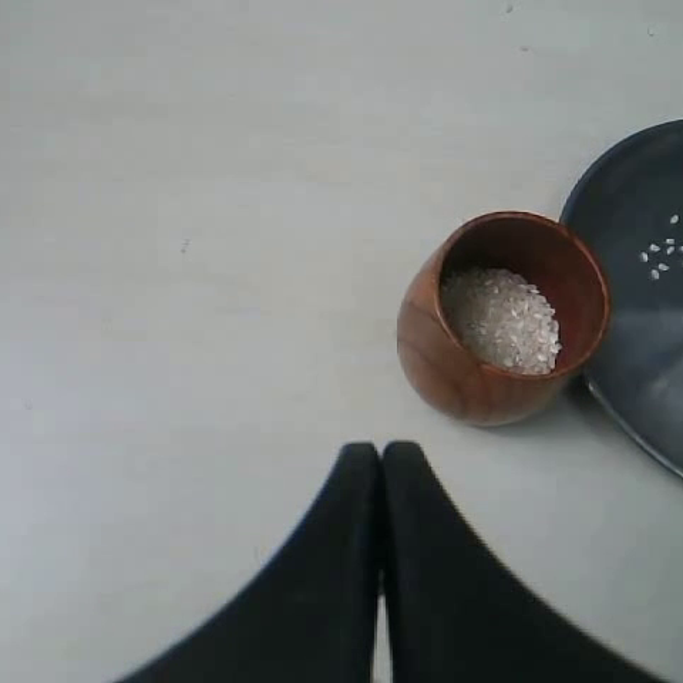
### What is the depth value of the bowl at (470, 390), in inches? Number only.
10.1

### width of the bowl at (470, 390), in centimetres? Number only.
8.8

